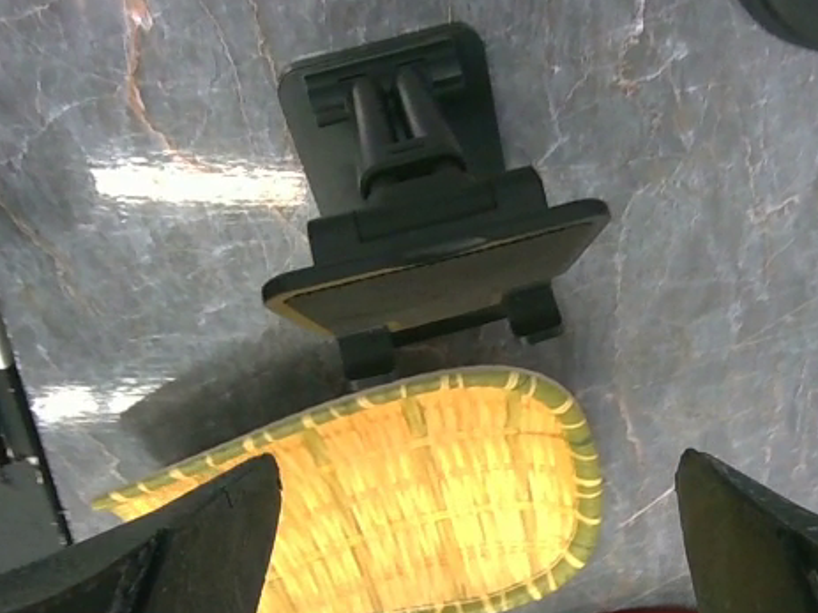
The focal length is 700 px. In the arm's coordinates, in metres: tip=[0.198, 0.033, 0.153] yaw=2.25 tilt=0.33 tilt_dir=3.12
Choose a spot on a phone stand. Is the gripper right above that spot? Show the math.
Phone stand: pixel (431, 239)
Going straight down, the gripper lands at: (430, 325)
Error right in the image: about -0.005 m
Error up in the image: about 0.049 m
Image right, in the arm's axes = (cos(yaw), sin(yaw)) = (cos(2.25), sin(2.25)) = (-0.628, 0.778)
Image up, in the arm's axes = (-sin(yaw), cos(yaw)) = (-0.778, -0.628)
Move = error right * image right + error up * image up = -0.005 * (-0.628, 0.778) + 0.049 * (-0.778, -0.628) = (-0.035, -0.035) m
New position = tip + move = (0.198, 0.033) + (-0.035, -0.035) = (0.163, -0.002) m
Distance to move = sqrt((-0.035)^2 + (-0.035)^2) = 0.049 m
Lined up (within 0.02 m)? 0.049 >= 0.02, so no
